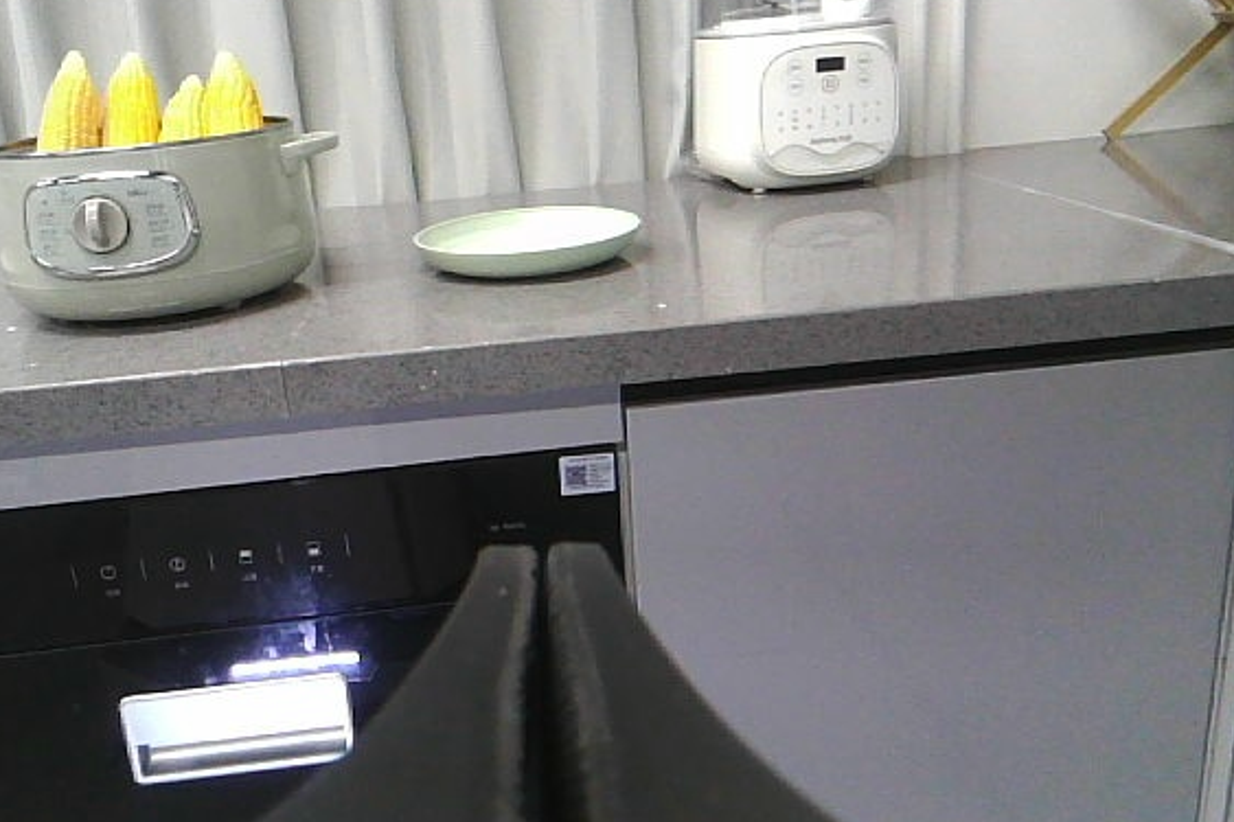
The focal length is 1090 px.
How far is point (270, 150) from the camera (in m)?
0.858
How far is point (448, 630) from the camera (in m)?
0.096
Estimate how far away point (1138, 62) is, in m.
1.372
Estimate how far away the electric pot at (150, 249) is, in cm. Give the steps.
Actual span ≈ 12.7 cm
Opposite edges: (142, 145), (156, 315)
Apparent span = √((156 - 142)² + (315 - 145)²) = 171 px
Depth = focal length × actual span / apparent span = 1090 × 12.7 / 171 = 81.0 cm
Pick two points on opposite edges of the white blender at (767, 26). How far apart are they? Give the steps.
Actual span ≈ 22.3 cm
Opposite edges: (700, 26), (893, 26)
Apparent span = 893 - 700 = 193 px
